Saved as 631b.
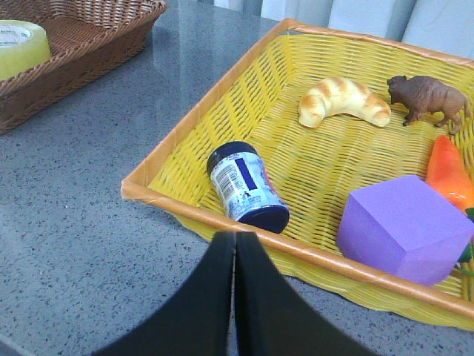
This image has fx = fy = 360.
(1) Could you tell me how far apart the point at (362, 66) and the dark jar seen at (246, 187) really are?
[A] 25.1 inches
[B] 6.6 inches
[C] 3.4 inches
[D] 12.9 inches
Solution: [D] 12.9 inches
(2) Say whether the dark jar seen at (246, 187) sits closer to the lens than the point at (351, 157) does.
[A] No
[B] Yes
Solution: [B] Yes
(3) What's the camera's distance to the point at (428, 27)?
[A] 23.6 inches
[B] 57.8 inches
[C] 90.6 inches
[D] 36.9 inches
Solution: [A] 23.6 inches
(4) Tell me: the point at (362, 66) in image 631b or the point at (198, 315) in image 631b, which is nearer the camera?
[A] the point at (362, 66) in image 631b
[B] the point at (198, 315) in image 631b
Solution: [B] the point at (198, 315) in image 631b
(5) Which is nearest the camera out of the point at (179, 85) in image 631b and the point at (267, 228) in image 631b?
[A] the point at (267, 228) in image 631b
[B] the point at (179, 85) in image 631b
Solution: [A] the point at (267, 228) in image 631b
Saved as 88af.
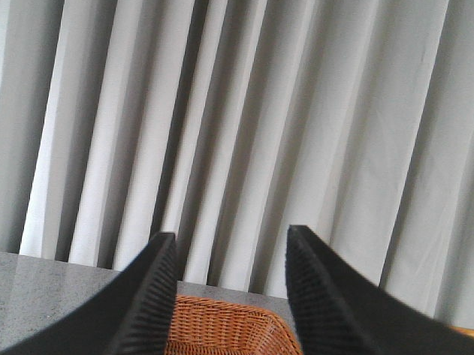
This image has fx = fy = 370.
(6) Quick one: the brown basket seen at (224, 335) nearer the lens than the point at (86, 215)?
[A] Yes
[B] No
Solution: [A] Yes
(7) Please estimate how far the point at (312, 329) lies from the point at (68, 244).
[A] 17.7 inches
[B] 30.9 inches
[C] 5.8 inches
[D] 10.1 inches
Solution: [B] 30.9 inches
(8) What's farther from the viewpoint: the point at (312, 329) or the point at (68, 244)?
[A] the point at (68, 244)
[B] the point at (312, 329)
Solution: [A] the point at (68, 244)
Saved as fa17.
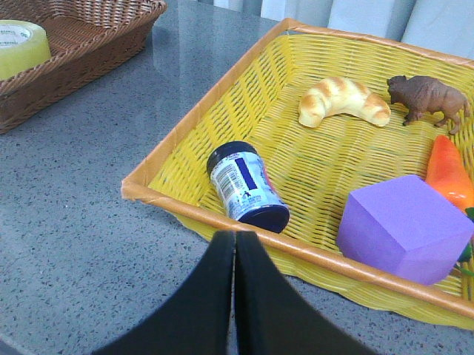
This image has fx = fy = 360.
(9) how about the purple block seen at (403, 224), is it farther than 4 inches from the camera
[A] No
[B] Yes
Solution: [B] Yes
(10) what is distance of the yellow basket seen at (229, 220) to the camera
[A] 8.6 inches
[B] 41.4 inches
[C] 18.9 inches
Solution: [A] 8.6 inches
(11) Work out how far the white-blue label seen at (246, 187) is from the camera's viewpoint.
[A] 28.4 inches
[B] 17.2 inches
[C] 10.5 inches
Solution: [C] 10.5 inches
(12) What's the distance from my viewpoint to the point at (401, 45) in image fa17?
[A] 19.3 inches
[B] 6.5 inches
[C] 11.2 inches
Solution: [A] 19.3 inches
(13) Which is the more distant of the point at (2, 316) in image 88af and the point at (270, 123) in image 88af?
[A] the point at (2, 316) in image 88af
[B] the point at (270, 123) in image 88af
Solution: [B] the point at (270, 123) in image 88af
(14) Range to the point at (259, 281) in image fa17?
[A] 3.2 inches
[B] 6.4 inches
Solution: [A] 3.2 inches
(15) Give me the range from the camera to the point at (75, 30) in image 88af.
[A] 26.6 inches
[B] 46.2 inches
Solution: [A] 26.6 inches
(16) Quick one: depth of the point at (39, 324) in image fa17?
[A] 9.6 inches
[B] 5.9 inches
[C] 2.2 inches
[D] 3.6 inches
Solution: [A] 9.6 inches
